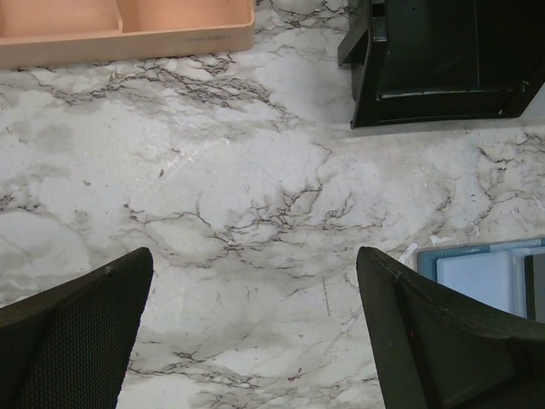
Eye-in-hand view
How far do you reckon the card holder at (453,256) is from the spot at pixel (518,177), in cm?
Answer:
~8 cm.
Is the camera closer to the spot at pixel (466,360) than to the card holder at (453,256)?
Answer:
Yes.
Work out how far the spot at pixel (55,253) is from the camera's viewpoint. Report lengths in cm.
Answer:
~27 cm.
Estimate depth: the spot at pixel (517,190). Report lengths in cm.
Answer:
~29 cm.
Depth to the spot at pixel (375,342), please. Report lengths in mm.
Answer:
~125 mm.
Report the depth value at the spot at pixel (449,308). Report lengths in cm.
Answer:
~8 cm.
